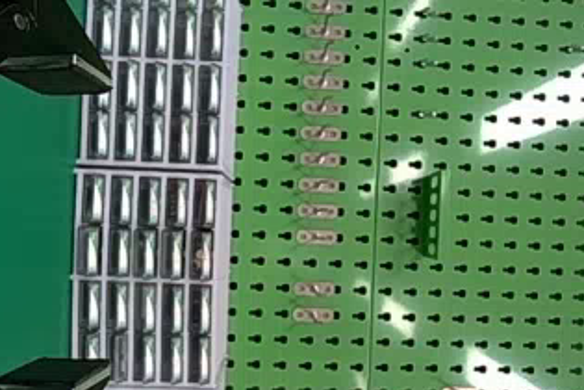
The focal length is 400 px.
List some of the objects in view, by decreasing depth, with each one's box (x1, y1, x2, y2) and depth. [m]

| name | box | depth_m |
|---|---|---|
| shiny metal part | [193, 180, 217, 228] | 0.609 |
| shiny metal part | [137, 176, 161, 227] | 0.607 |
| shiny metal part | [111, 176, 133, 225] | 0.604 |
| shiny metal part | [191, 230, 213, 280] | 0.602 |
| shiny metal part | [83, 175, 106, 223] | 0.602 |
| shiny metal part | [108, 228, 132, 277] | 0.601 |
| shiny metal part | [163, 230, 185, 280] | 0.597 |

